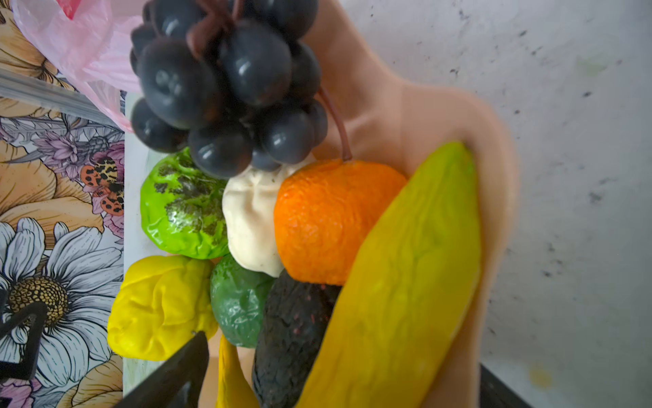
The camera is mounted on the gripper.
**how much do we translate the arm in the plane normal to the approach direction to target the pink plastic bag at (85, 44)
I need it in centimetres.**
left 23.8, up 13.0

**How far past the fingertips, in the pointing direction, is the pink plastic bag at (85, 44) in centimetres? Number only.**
22.7

